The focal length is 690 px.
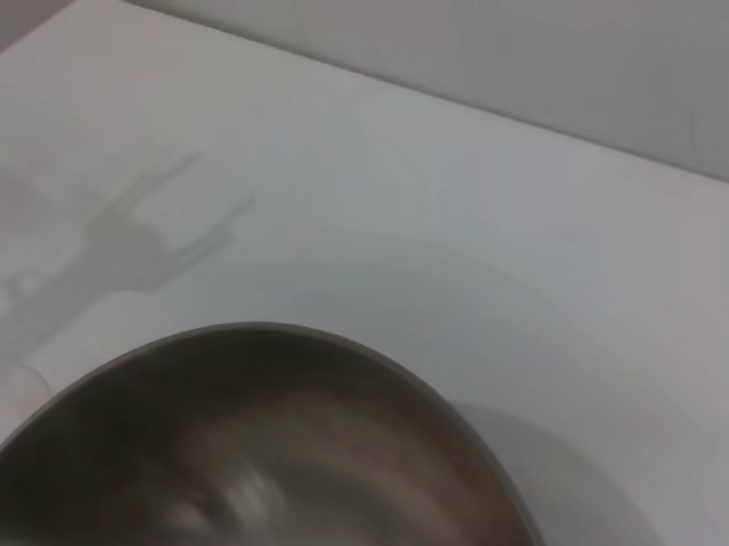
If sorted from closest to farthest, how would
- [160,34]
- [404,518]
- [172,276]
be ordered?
[404,518], [172,276], [160,34]

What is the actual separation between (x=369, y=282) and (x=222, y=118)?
0.655 ft

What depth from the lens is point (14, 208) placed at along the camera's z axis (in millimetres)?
487

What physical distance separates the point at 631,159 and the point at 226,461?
0.930 ft

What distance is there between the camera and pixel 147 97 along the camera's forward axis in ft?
1.78

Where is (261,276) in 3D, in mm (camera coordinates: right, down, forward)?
(-65, 1, 406)

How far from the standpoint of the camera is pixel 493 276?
374mm

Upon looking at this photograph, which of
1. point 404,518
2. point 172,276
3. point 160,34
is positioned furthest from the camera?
point 160,34

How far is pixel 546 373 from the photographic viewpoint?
1.093ft

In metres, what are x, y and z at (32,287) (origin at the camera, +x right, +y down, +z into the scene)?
(-0.213, 0.008, 0.436)

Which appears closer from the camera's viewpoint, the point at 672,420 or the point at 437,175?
the point at 672,420

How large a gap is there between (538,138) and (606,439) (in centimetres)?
20.3

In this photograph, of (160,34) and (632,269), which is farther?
(160,34)

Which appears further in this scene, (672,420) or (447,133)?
(447,133)

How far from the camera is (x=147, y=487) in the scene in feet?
1.01

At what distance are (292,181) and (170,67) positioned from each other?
0.19 metres

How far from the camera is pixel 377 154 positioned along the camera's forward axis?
453mm

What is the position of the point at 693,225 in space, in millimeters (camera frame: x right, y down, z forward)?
(170, -26, 368)

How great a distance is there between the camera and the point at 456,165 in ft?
1.42

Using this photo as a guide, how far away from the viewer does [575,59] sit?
388 mm

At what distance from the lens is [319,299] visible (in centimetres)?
38.7

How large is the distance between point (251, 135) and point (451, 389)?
9.78 inches

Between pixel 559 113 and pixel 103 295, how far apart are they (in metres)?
0.30
